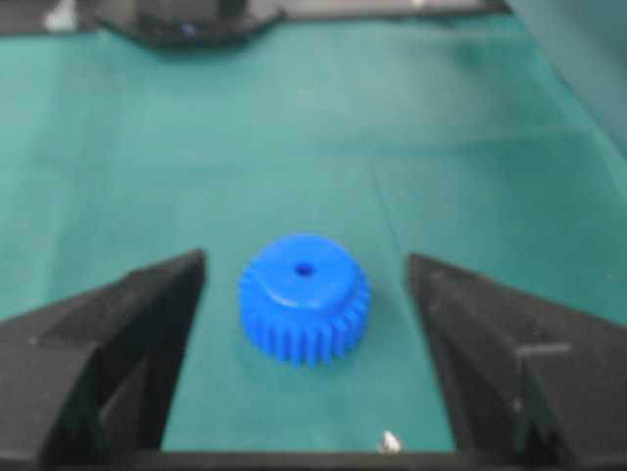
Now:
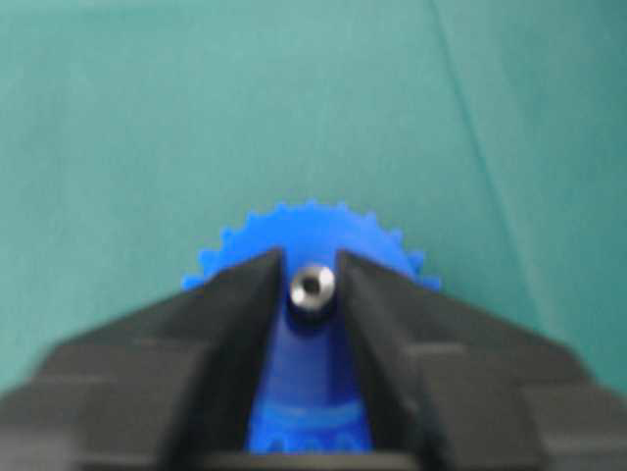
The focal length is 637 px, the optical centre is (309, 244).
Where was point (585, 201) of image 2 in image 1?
[447, 255]
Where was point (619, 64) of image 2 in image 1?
[469, 195]
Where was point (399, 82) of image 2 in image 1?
[353, 202]
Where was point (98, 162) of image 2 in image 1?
[196, 235]
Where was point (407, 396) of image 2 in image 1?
on the gripper
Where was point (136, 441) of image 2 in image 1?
on the gripper
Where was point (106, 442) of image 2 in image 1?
on the gripper
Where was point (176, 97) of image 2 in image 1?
[236, 207]
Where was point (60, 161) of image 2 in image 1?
[176, 234]
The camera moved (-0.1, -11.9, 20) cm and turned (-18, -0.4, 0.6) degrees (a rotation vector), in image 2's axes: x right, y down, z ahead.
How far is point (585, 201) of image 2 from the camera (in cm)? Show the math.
In image 1: (447, 255)
Lens distortion: small
Corrected for the turn = (447, 255) rotated by (18, 0.4, -0.6) degrees = (457, 47)
Shift in y = 47 − 201 = -154 px
Pixels from centre = 47 − 244 = -197 px
Depth = (focal length × move down − pixels from centre × move ahead) ÷ shift = (637 × (-11.9) − (-197) × 20) ÷ (-154) = (-7580.3 − (-3940)) ÷ (-154) = -3640.3 ÷ (-154) = 23.6 cm
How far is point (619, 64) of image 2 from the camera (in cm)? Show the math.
In image 1: (469, 195)
Lens distortion: small
Corrected for the turn = (469, 195) rotated by (18, 0.4, -0.6) degrees = (485, -21)
Shift in x = 485 − 619 = -134 px
Pixels from centre = 485 − 309 = 176 px
Depth = (focal length × move right − pixels from centre × move ahead) ÷ shift = (637 × (-0.1) − 176 × 20) ÷ (-134) = (-63.7 − 3520) ÷ (-134) = -3583.7 ÷ (-134) = 26.7 cm
